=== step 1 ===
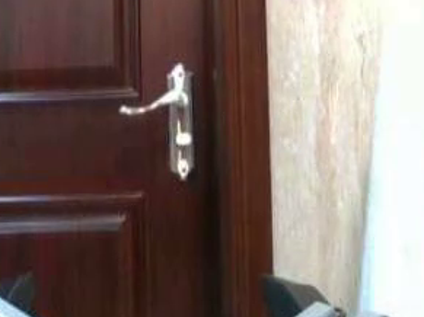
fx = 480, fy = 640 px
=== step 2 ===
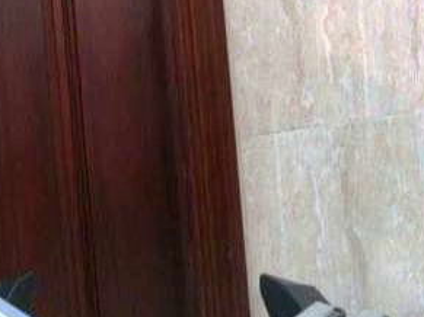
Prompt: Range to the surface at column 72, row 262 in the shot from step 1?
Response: 31.4 inches

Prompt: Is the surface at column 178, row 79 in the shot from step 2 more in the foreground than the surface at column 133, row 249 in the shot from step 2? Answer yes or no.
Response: yes

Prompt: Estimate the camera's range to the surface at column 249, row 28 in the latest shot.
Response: 24.0 inches

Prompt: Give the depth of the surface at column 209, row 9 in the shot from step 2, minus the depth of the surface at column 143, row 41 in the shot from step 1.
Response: -9.3 inches

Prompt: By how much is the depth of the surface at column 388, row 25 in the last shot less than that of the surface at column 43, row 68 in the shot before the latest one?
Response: 5.9 inches

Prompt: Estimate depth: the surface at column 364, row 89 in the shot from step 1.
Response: 30.4 inches

